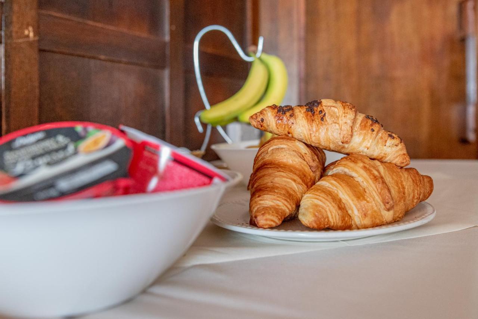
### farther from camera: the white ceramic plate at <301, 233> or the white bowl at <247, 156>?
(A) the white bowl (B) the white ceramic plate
(A)

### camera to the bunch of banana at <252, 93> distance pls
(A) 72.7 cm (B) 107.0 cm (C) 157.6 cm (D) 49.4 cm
(B)

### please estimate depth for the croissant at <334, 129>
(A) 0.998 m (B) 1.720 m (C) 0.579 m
(C)

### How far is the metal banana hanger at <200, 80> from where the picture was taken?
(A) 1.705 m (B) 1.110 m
(B)

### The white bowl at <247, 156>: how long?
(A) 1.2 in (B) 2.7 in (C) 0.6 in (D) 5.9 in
(D)

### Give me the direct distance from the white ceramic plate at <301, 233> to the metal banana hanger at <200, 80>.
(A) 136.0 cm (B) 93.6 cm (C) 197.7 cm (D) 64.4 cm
(D)

